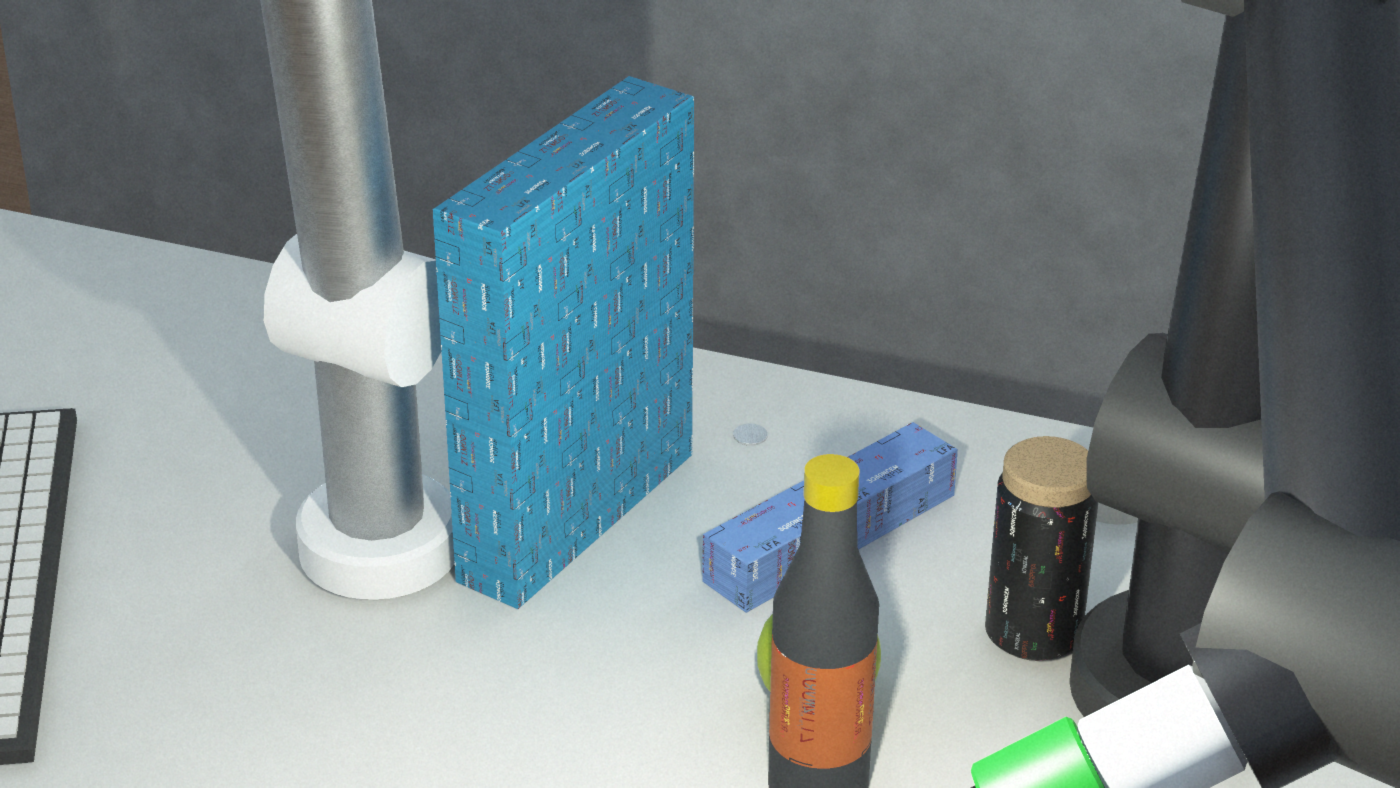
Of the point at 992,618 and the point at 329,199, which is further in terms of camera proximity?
the point at 992,618

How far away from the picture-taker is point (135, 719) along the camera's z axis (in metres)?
1.562

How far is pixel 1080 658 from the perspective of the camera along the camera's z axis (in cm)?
156.3

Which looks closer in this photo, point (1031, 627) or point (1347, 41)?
point (1347, 41)

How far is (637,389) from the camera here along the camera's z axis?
1.692m

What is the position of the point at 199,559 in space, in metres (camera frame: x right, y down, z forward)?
(-0.332, 0.110, 1.693)

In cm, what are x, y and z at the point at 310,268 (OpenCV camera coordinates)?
(-23.5, -7.6, 154.4)

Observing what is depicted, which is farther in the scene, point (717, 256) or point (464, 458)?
point (717, 256)

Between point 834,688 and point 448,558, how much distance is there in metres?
0.341

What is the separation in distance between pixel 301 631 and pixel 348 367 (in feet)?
0.597

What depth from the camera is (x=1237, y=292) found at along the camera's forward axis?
139.0cm

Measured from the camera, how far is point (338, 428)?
160.9 centimetres

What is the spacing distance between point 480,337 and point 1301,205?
1.754 ft

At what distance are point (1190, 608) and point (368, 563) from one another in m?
0.520

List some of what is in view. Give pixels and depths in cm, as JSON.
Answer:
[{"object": "box", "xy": [773, 526], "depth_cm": 165.9}, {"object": "bottle", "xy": [824, 642], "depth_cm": 141.8}]

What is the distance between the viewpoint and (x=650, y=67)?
2.203m

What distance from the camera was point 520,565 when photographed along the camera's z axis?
1635mm

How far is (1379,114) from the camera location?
1234 millimetres
